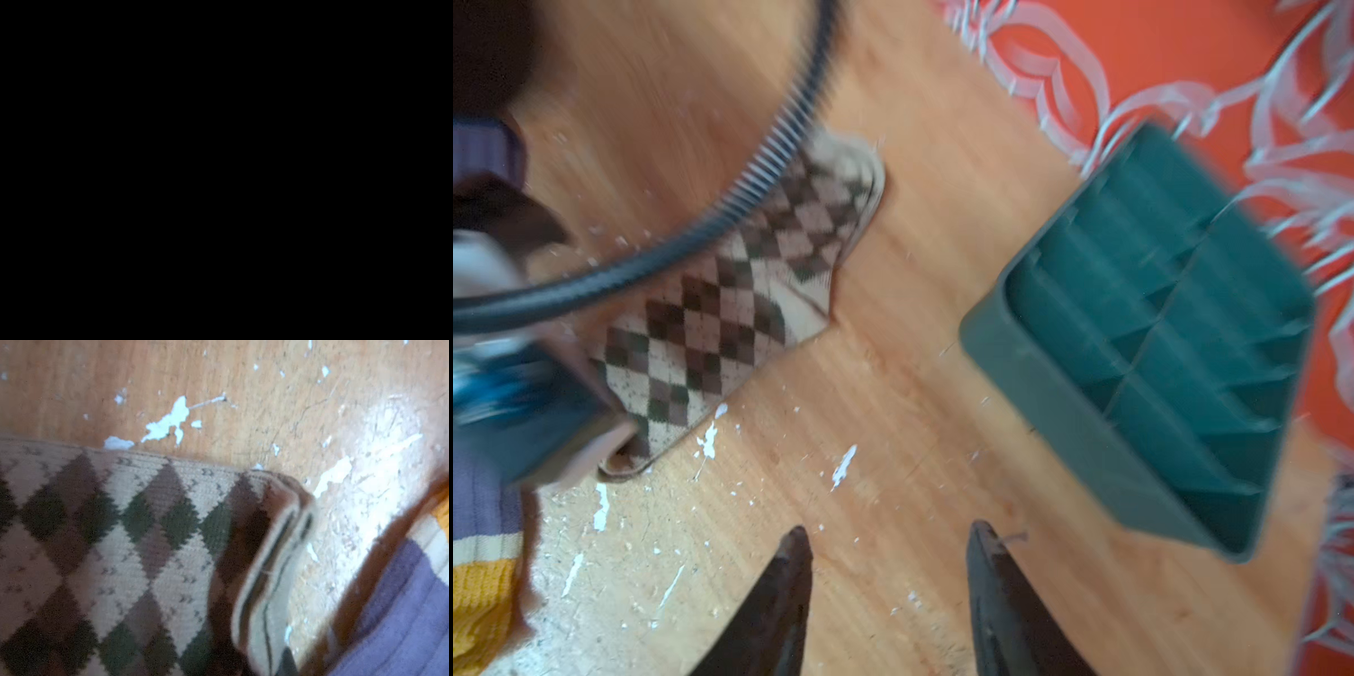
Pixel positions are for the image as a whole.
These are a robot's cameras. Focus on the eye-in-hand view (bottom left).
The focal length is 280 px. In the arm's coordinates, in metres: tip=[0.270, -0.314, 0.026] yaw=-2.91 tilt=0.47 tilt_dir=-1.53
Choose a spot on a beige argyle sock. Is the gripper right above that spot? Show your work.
Beige argyle sock: pixel (35, 545)
Spot straight below the gripper: (262, 665)
Gap right in the image ≈ -0.072 m
Gap up in the image ≈ 0.039 m
Image right, in the arm's axes = (cos(yaw), sin(yaw)) = (cos(-2.91), sin(-2.91)) = (-0.973, -0.230)
Image up, in the arm's axes = (-sin(yaw), cos(yaw)) = (0.230, -0.973)
Move = gap right × image right + gap up × image up = -0.072 × (-0.973, -0.230) + 0.039 × (0.230, -0.973) = (0.079, -0.021) m
Target = tip + move = (0.270, -0.314) + (0.079, -0.021) = (0.349, -0.335) m
Length of the move = √(0.079² + (-0.021)²) = 0.082 m
Lined up (within 0.02 m)? 0.082 ≥ 0.02, so no
